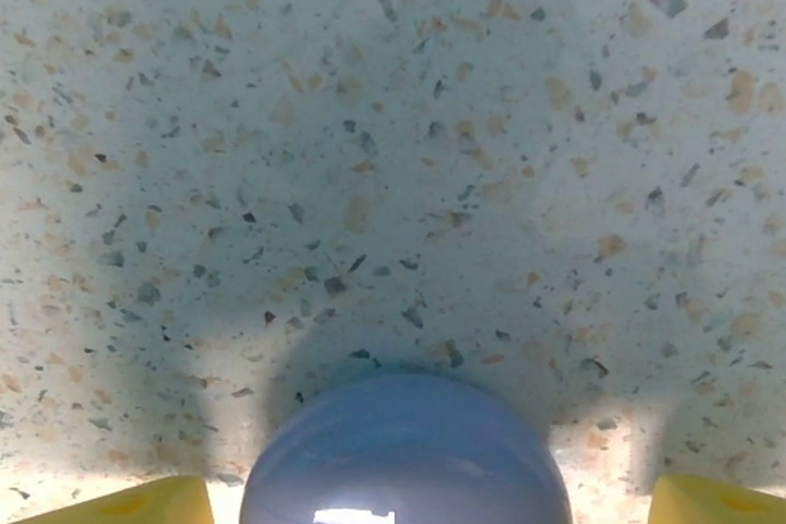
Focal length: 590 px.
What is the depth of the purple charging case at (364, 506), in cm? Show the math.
Actual span ≈ 4.6 cm
Edges: (242, 506), (569, 506)
Span in the image = 569 - 242 = 327 px
Distance = focal length · actual span / span in the image = 590 · 4.6 / 327 = 8.3 cm
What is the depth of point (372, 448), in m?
0.075
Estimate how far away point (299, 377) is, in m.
0.094
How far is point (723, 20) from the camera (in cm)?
7.5
